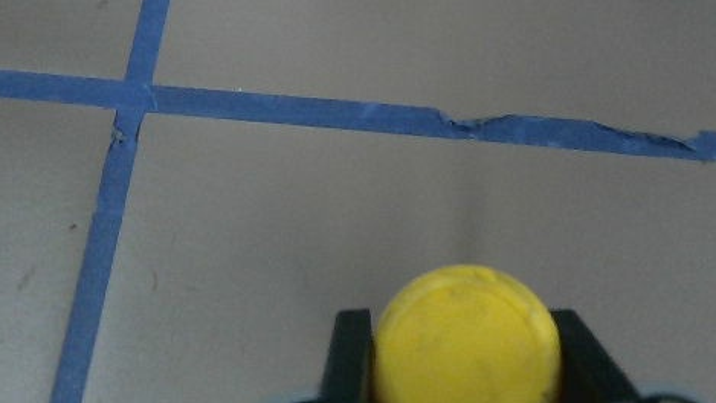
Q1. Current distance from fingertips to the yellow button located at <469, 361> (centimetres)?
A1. about 2.7 cm

